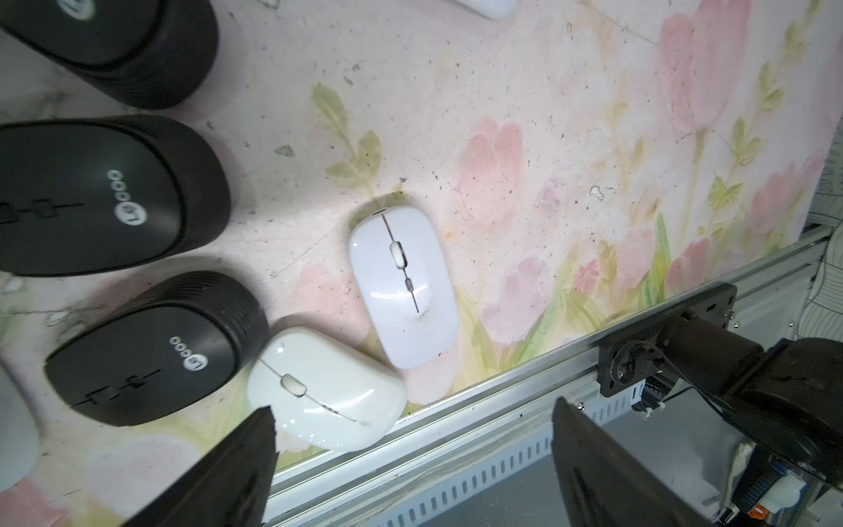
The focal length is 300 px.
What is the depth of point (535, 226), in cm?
23.1
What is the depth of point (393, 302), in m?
0.184
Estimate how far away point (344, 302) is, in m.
0.199
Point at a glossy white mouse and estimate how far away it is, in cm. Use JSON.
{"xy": [399, 266], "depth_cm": 17.9}
